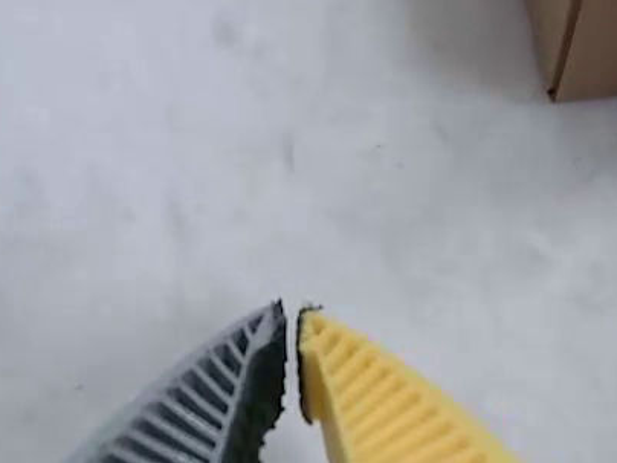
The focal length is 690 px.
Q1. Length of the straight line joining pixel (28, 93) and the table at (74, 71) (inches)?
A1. 0.6 inches.

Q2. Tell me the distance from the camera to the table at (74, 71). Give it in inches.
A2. 8.7 inches.

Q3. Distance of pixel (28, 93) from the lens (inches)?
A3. 8.7 inches.

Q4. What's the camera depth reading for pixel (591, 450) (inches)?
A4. 6.0 inches.

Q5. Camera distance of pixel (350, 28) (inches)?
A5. 8.2 inches.

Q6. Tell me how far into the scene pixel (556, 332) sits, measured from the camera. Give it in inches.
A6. 6.4 inches.

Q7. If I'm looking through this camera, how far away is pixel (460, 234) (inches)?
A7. 7.0 inches.

